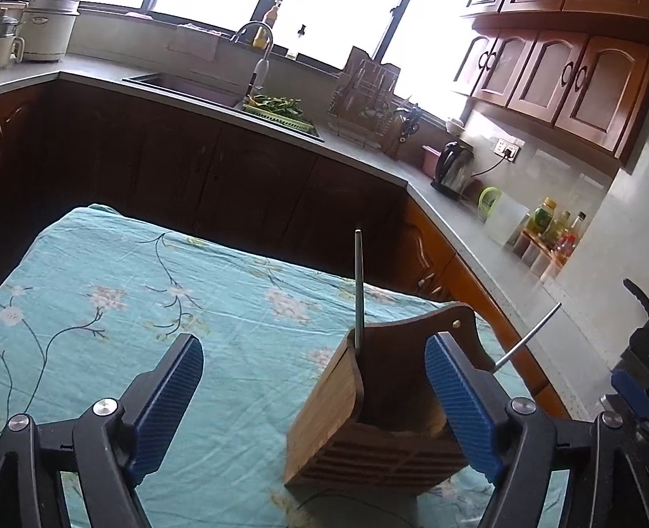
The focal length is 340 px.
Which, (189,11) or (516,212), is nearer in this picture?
(516,212)

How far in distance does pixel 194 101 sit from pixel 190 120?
0.07m

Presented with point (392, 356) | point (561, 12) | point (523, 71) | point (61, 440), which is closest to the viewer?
point (61, 440)

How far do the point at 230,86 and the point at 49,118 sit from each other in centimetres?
91.4

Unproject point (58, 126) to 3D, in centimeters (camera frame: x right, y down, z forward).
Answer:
(-105.4, -53.1, 97.1)

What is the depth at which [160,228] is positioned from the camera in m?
0.47

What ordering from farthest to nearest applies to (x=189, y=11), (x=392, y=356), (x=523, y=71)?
(x=189, y=11), (x=523, y=71), (x=392, y=356)

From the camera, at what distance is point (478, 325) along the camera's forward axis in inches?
25.58

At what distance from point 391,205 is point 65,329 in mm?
1238

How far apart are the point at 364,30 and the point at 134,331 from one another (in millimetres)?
1892

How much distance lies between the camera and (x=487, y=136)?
1737 millimetres

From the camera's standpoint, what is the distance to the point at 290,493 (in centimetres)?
25.0

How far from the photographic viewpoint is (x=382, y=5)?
4.906 feet

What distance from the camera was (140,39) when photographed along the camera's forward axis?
1.30 m

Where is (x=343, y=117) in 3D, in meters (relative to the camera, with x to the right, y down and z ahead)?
(0.097, -0.709, 1.558)

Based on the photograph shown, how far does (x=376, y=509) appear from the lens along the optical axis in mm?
263

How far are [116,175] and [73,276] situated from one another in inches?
40.53

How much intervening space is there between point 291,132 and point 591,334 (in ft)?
3.92

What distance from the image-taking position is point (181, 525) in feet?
0.61

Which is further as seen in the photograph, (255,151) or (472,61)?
(472,61)

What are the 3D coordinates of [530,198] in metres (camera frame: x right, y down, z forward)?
(0.976, -0.296, 1.385)

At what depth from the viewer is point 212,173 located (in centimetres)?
119.7

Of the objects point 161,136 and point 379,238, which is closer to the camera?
point 161,136
